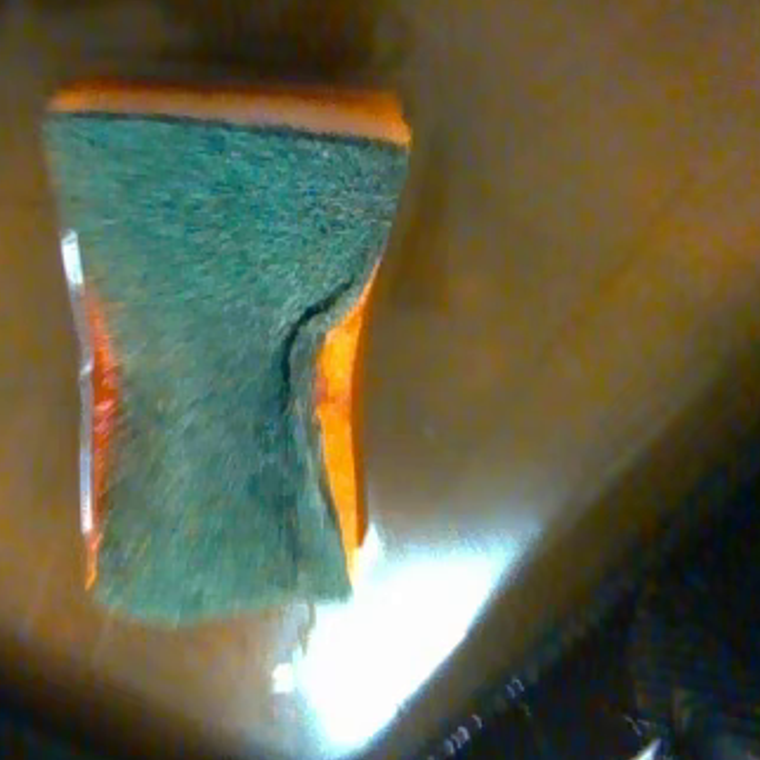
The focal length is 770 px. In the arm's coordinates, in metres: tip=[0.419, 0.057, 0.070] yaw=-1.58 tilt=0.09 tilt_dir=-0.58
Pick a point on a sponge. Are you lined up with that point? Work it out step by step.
Sponge: at (227, 374)
Going straight down, the gripper lands at: (282, 435)
Offset right in the picture ≈ -0.010 m
Offset up in the picture ≈ 0.013 m
Picture right, in the arm's axes = (cos(yaw), sin(yaw)) = (cos(-1.58), sin(-1.58)) = (-0.009, -1.000)
Picture up, in the arm's axes = (-sin(yaw), cos(yaw)) = (1.000, -0.009)
Move = offset right × picture right + offset up × picture up = -0.010 × (-0.009, -1.000) + 0.013 × (1.000, -0.009) = (0.013, 0.010) m
New position = tip + move = (0.419, 0.057) + (0.013, 0.010) = (0.432, 0.067) m
Length of the move = √(0.013² + 0.010²) = 0.016 m
Lined up (within 0.02 m)? 0.016 < 0.02, so yes
